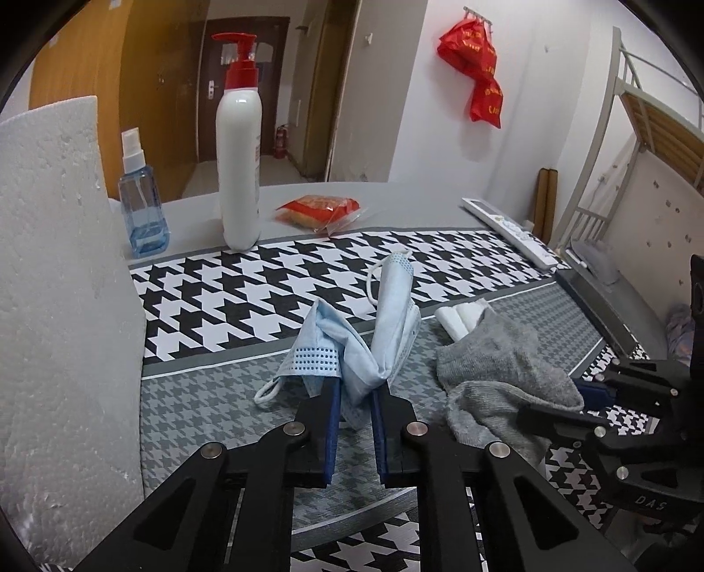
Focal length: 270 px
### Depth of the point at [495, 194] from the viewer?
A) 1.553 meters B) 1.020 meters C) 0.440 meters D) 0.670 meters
A

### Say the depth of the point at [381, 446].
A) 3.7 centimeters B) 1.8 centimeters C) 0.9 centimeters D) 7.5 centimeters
D

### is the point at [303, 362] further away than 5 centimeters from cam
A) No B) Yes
B

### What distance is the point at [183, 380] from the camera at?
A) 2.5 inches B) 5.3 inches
B

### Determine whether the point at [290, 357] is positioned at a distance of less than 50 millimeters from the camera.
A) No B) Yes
A

